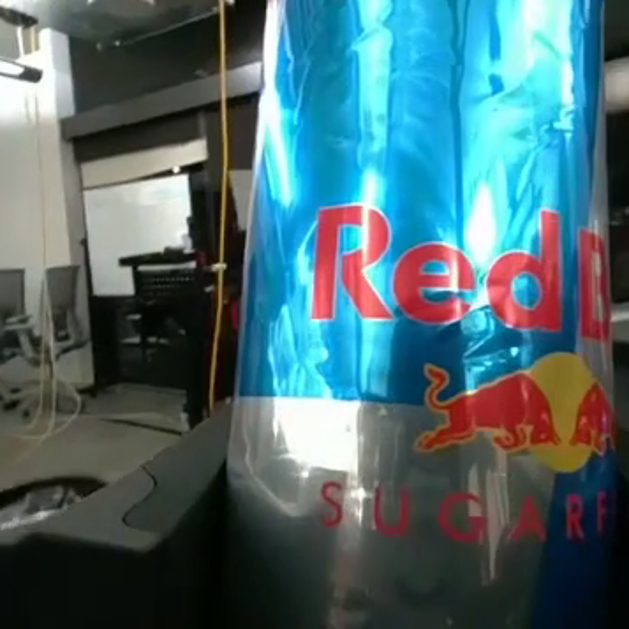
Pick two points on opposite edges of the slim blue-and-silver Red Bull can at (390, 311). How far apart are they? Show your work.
Physical size ≈ 4.7 cm
Endpoints: (244, 311), (608, 311)
Size in the image = 608 - 244 = 364 px
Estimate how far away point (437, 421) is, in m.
0.064
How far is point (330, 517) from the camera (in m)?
0.064
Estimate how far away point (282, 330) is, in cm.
7.1
